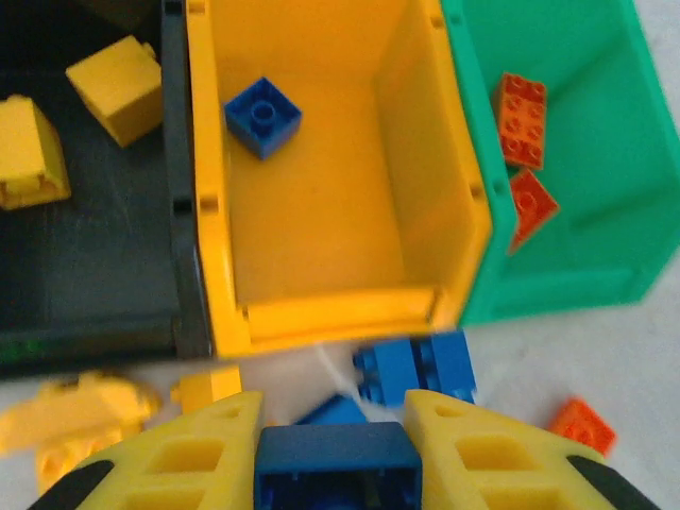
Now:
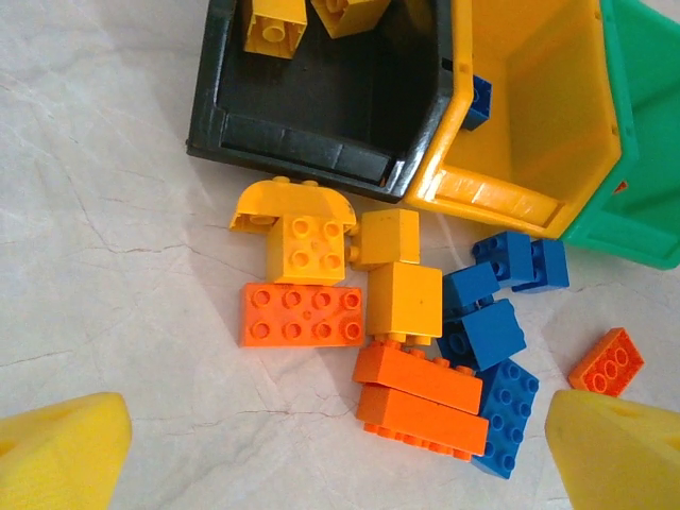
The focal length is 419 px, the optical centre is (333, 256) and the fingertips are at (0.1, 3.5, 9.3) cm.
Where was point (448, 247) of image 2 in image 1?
[323, 365]
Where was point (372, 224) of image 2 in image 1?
[188, 392]
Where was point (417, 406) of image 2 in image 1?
out of view
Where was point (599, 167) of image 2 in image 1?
[470, 243]
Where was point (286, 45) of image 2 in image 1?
[54, 187]
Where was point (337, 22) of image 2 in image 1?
[116, 129]
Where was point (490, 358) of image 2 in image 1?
out of view
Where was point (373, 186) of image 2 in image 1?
[170, 354]
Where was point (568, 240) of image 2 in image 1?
[471, 324]
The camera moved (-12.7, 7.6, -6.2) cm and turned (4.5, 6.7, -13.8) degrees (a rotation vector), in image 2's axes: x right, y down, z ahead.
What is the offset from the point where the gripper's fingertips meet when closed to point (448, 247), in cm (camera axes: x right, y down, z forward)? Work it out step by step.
Match in image 1: (323, 365)
Lens distortion: small
Corrected for the turn = (323, 365) rotated by (-4.5, -6.7, 13.8) degrees = (242, 391)
Disparity in x = 242 - 448 = -206 px
Pixels from centre = 242 - 333 = -91 px
Depth = (focal length * move right - pixels from centre * move ahead) / disparity = (419 * (-12.7) - (-91) * (-6.2)) / (-206) = (-5321.3 - 564.2) / (-206) = -5885.5 / (-206) = 28.6 cm
Right of the camera = (x - centre x) * depth / focal length = (448 - 333) * 28.6 / 419 = 7.8 cm
Down from the camera = (y - centre y) * depth / focal length = (247 - 256) * 28.6 / 419 = -0.6 cm
Offset = (right, down, depth) - fingertips = (7.8, -0.6, 28.6) - (0.1, 3.5, 9.3) = (7.7, -4.1, 19.3) cm
Between the fingers? no
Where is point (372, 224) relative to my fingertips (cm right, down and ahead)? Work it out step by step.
Match in image 1: (188, 392)
Lens distortion: small
Corrected for the turn = (188, 392) rotated by (-4.5, -6.7, 13.8) degrees = (91, 389)
Disparity in x = 91 - 372 = -281 px
Pixels from centre = 91 - 333 = -242 px
Depth = (focal length * move right - pixels from centre * move ahead) / disparity = (419 * (-12.7) - (-242) * (-6.2)) / (-281) = (-5321.3 - 1500.4) / (-281) = -6821.7 / (-281) = 24.3 cm
Right of the camera = (x - centre x) * depth / focal length = (372 - 333) * 24.3 / 419 = 2.3 cm
Down from the camera = (y - centre y) * depth / focal length = (224 - 256) * 24.3 / 419 = -1.9 cm
Offset = (right, down, depth) - fingertips = (2.3, -1.9, 24.3) - (0.1, 3.5, 9.3) = (2.2, -5.4, 15.0) cm
Between the fingers? no
